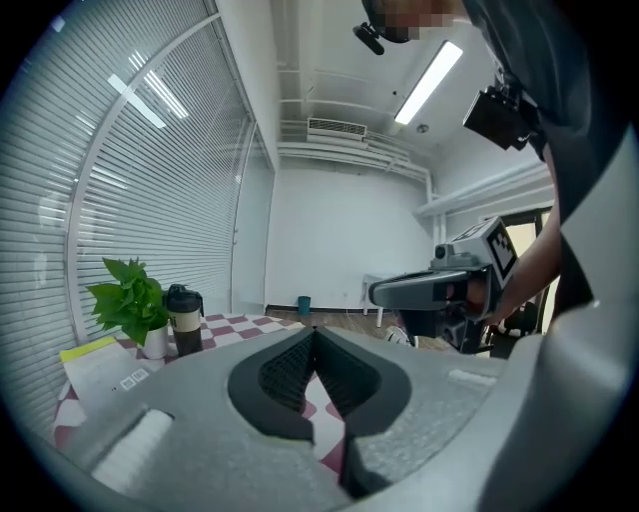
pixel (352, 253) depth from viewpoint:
268 centimeters.
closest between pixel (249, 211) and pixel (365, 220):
Pixel (249, 211).
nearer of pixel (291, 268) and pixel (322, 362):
Pixel (322, 362).
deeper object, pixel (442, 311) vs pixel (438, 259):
Pixel (438, 259).
